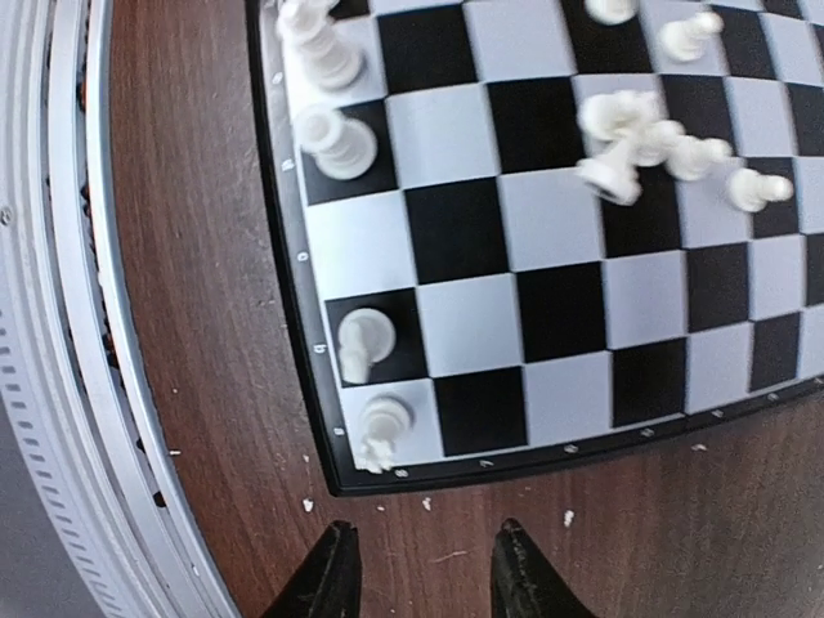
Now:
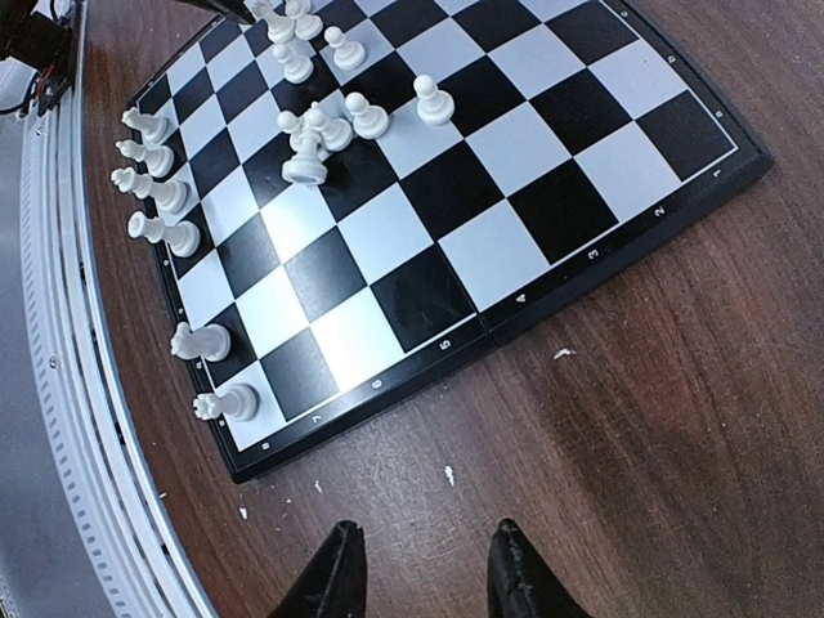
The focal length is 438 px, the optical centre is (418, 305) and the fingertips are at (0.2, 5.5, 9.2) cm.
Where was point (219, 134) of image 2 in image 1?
[446, 8]
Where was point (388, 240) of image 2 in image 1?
[648, 310]
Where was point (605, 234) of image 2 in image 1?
[786, 386]
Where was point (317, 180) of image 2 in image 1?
[619, 199]
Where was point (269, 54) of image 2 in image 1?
out of view
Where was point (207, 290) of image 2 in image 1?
[368, 249]
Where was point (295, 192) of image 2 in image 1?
[563, 186]
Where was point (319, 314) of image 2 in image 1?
[540, 358]
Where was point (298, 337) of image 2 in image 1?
[499, 372]
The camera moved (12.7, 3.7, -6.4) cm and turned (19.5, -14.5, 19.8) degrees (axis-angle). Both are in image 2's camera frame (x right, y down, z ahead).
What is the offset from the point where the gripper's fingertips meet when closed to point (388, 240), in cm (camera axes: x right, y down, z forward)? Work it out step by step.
Match in image 1: (648, 310)
Lens distortion: large, but it mostly cancels out here
With the camera's turn undone = (648, 310) rotated by (-19.5, 14.5, -19.8) degrees = (838, 357)
Disparity in x = 838 − 388 = 450 px
Pixels from centre = 838 − 418 = 420 px
Depth = (focal length × move right − pixels from centre × move ahead) / disparity = (438 × 12.7 − 420 × (-6.4)) / 450 = (5562.6 − (-2688)) / 450 = 8250.6 / 450 = 18.3 cm
Right of the camera = (x − centre x) × depth / focal length = (388 − 418) × 18.3 / 438 = -1.3 cm
Down from the camera = (y − centre y) × depth / focal length = (240 − 305) × 18.3 / 438 = -2.7 cm
Offset = (right, down, depth) − fingertips = (-1.3, -2.7, 18.3) − (0.2, 5.5, 9.2) = (-1.5, -8.2, 9.1) cm
Between the fingers? no
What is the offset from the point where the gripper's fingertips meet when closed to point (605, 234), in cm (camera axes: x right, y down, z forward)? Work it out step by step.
Match in image 1: (786, 386)
Lens distortion: too large to triangulate
Depth ≈ 15.0 cm
Right of the camera ≈ 6.9 cm
Down from the camera ≈ -2.6 cm
Offset = (right, down, depth) − fingertips = (6.9, -2.6, 15.0) − (0.2, 5.5, 9.2) = (6.7, -8.1, 5.8) cm
Between the fingers? no
